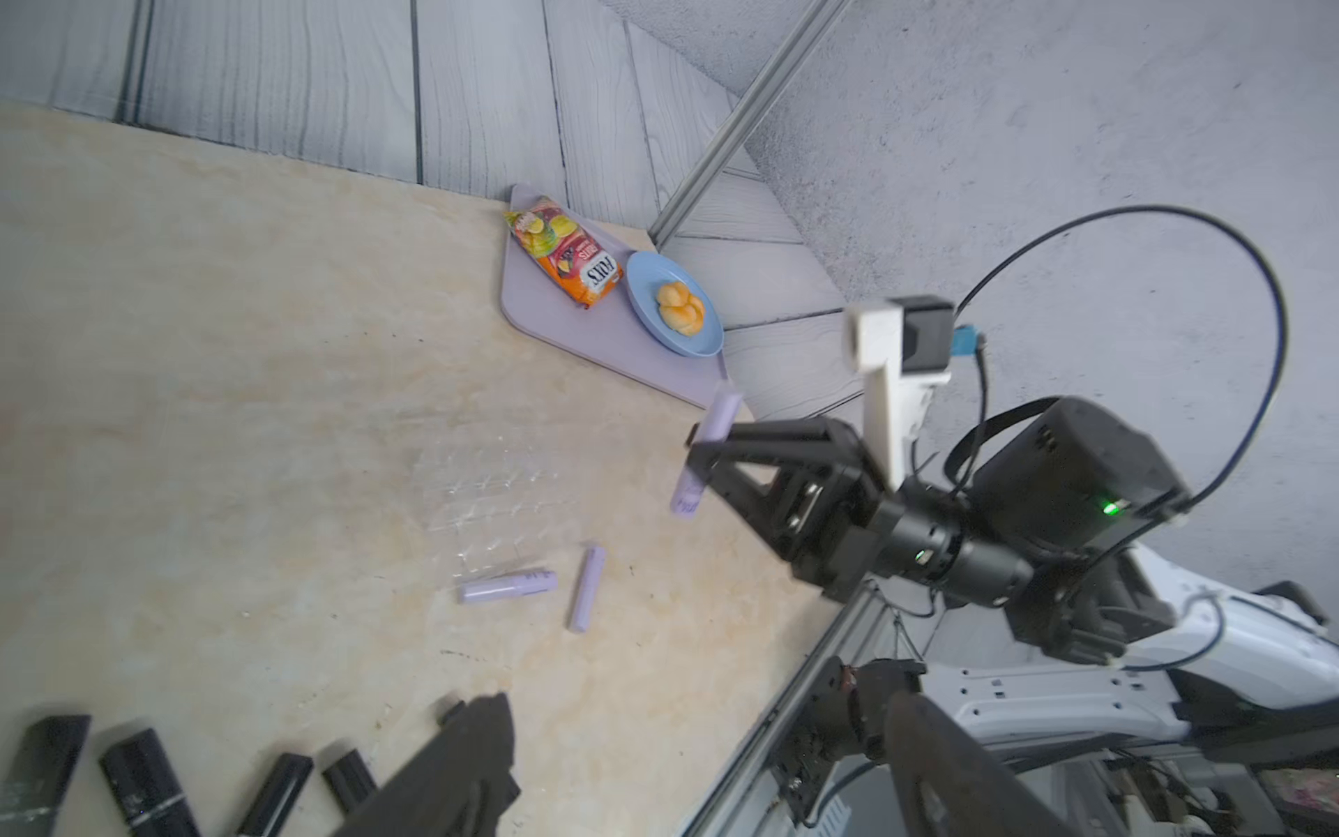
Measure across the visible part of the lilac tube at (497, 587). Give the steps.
Real span ≈ 7.9 cm
Edge pixels: (460, 593), (556, 579)
Span in pixels = √((556 − 460)² + (593 − 579)²) = 97 px
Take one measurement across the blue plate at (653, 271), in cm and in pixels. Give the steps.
Real span ≈ 20.0 cm
Edge pixels: (628, 261), (718, 352)
Span in pixels = √((718 − 628)² + (352 − 261)²) = 128 px
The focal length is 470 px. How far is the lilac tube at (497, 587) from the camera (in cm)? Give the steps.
Depth = focal length × real span / span in pixels = 470 × 7.9 / 97 = 38.3 cm
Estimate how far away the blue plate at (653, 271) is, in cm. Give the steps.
Depth = focal length × real span / span in pixels = 470 × 20.0 / 128 = 73.4 cm
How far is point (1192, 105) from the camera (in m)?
0.496
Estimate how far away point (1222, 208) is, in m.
0.498
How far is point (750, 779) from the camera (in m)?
0.474
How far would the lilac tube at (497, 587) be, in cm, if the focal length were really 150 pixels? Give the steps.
Depth = focal length × real span / span in pixels = 150 × 7.9 / 97 = 12.2 cm
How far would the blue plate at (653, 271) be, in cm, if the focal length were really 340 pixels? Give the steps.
Depth = focal length × real span / span in pixels = 340 × 20.0 / 128 = 53.1 cm
